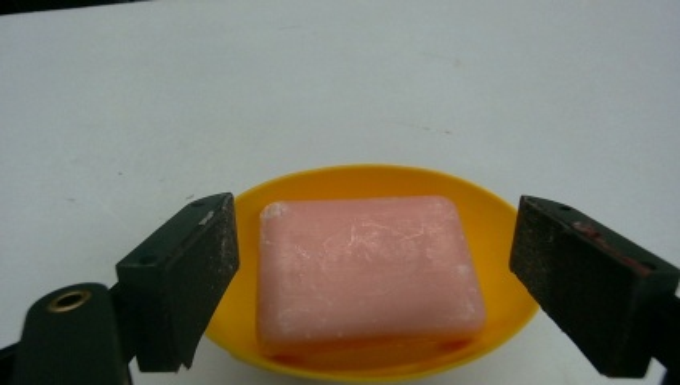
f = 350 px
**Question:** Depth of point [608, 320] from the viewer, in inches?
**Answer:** 2.6 in

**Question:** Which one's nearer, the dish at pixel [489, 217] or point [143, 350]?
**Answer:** point [143, 350]

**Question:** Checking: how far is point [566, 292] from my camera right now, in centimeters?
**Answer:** 7.6 cm

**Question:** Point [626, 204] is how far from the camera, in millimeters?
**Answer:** 203 mm

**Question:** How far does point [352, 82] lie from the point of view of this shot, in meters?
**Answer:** 0.241 m

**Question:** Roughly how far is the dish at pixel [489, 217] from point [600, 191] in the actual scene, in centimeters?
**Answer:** 11.8 cm

